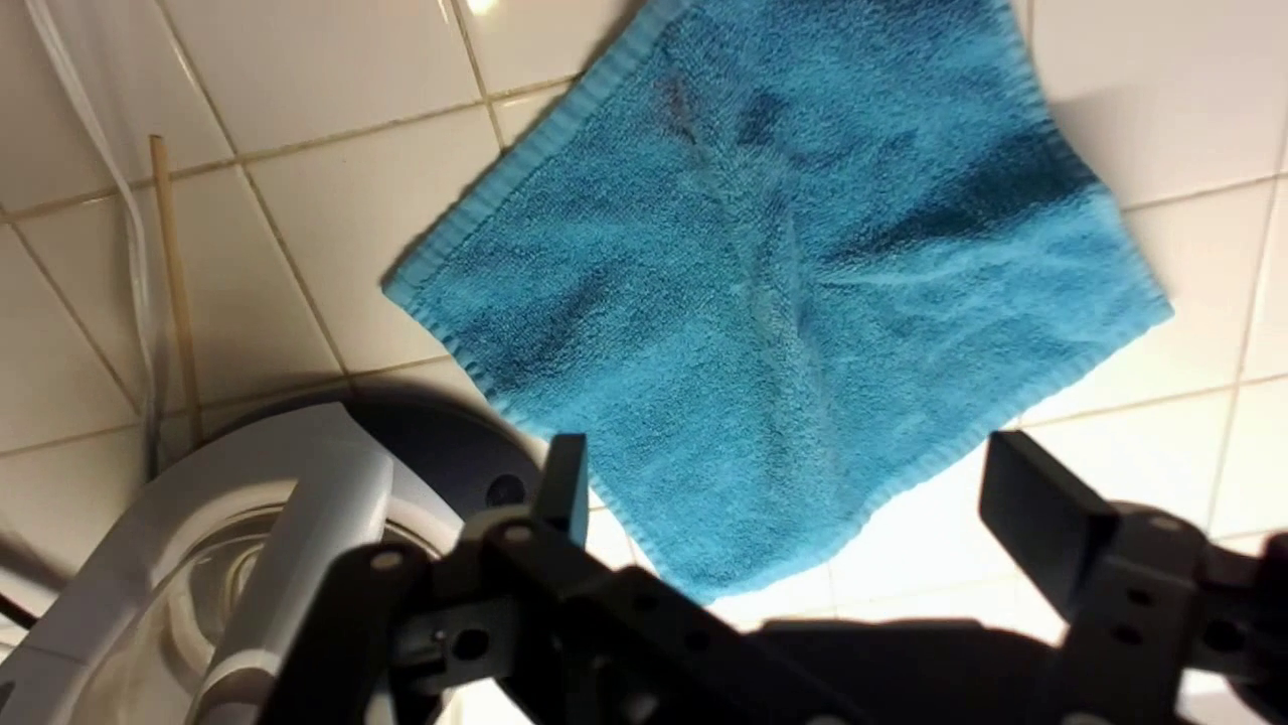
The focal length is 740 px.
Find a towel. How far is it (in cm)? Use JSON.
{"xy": [789, 263], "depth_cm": 34.1}
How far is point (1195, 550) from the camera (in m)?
0.111
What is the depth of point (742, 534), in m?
0.414
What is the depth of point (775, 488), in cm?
39.8
